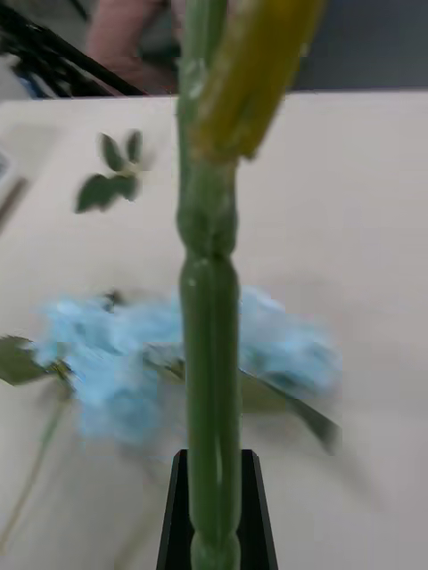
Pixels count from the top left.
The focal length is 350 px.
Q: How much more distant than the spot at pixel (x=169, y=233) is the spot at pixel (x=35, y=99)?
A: Roughly 51.8cm.
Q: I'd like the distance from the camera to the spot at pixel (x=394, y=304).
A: I'd say 26.3cm.
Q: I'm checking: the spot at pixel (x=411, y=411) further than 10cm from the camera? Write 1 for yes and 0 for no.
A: 1
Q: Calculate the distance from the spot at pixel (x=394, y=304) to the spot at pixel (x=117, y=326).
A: Roughly 21.1cm in a straight line.
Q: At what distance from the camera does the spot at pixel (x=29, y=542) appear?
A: It's roughly 34.0cm from the lens.
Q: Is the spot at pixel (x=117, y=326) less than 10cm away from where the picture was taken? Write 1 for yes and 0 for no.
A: 0
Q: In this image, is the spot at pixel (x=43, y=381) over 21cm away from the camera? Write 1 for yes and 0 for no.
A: 1
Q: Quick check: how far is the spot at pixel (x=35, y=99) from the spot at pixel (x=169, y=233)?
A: They're about 80.0cm apart.
